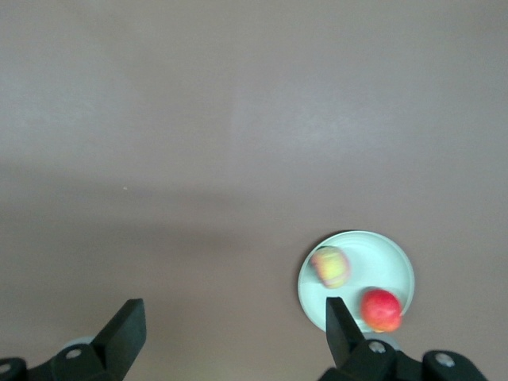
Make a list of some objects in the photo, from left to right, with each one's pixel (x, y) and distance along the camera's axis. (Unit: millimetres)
- yellow red apple: [332, 266]; 559 mm
- light green plate: [377, 261]; 617 mm
- red apple: [380, 309]; 562 mm

